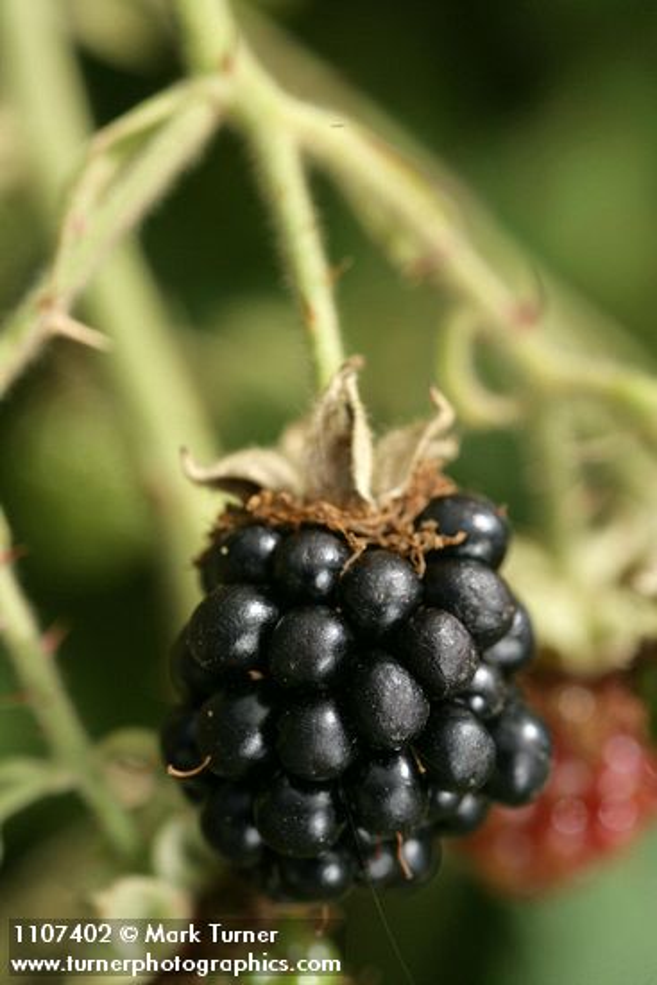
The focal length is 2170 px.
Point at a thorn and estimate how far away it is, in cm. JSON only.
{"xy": [77, 332], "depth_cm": 10.2}
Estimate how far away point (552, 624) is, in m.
0.12
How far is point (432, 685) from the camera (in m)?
0.09
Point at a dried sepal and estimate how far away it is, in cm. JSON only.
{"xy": [337, 455], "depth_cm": 10.0}
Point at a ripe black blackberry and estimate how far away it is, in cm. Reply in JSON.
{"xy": [353, 672], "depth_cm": 9.3}
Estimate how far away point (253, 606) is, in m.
0.09
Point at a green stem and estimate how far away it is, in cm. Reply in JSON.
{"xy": [299, 244], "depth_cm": 10.4}
